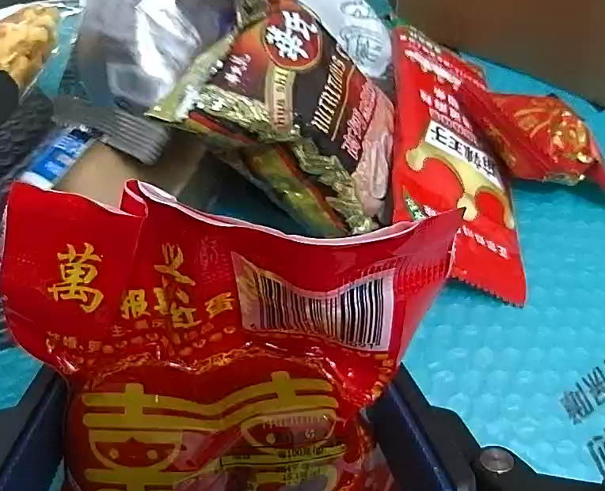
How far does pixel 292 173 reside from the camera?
0.430 ft

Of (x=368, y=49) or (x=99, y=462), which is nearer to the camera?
(x=99, y=462)

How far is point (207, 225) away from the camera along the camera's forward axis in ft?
0.265

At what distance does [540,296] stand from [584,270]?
24mm

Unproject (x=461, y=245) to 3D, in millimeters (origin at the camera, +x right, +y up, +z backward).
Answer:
(49, 0, -144)

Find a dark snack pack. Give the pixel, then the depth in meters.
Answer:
(305, 107), 0.126 meters

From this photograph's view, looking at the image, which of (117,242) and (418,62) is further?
(418,62)

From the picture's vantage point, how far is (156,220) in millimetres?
81

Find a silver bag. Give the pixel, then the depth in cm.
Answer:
(154, 22), 9.7 cm

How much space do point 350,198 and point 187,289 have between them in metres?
0.065

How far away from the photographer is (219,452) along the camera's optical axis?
0.281 feet

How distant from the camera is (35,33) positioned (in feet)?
0.469

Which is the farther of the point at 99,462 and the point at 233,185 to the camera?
the point at 233,185

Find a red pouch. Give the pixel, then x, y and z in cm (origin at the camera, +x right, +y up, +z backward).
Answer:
(226, 386), at (-1.4, -2.7, -8.9)

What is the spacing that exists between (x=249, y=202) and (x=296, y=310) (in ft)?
0.248

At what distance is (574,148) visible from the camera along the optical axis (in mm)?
159

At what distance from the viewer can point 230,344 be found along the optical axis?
91 millimetres

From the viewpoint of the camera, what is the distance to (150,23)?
0.097 metres

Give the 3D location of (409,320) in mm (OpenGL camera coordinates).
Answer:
(21, -14, -92)

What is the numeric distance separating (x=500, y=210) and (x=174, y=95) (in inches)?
4.57
